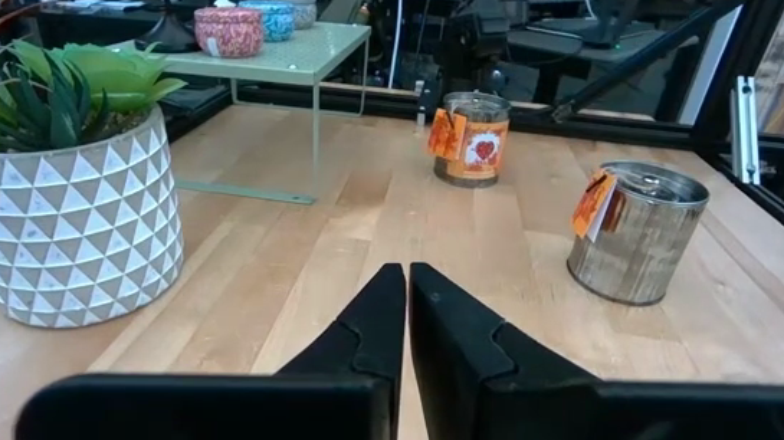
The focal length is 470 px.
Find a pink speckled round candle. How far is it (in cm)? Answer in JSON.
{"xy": [229, 26], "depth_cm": 41.4}
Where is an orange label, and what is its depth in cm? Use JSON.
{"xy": [446, 134], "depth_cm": 50.7}
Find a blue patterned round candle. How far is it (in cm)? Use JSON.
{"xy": [276, 10], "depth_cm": 51.1}
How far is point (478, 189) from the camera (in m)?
0.521
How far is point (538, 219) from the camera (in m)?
0.463
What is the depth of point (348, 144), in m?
0.619
